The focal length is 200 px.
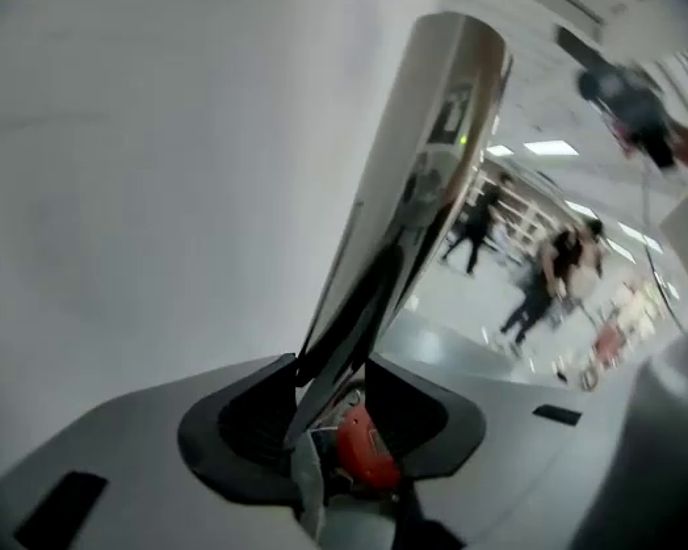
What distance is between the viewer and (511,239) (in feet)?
13.967

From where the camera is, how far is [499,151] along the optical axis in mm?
3721

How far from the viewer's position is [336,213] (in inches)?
18.55

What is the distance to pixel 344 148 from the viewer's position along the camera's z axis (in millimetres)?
340

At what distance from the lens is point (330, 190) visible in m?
0.372

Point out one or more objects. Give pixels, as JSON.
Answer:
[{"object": "shiny chrome wand", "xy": [418, 181]}]

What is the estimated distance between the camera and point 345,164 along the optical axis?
38.4 centimetres

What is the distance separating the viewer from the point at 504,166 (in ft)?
12.662

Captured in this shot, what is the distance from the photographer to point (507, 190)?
389.7 cm
